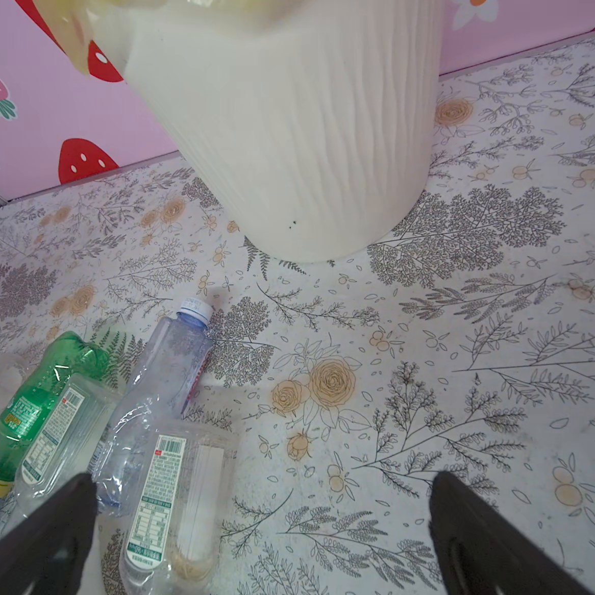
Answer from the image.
**Question:** Hit the green bottle at (73, 355) from its right side, as seen in the image: would it move toward the picture's middle? Answer in JSON.
**Answer:** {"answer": "no"}

**Question:** To centre the green bottle at (73, 355), which direction would be counterproductive to pan, right or left? Answer in JSON.
**Answer:** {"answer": "right"}

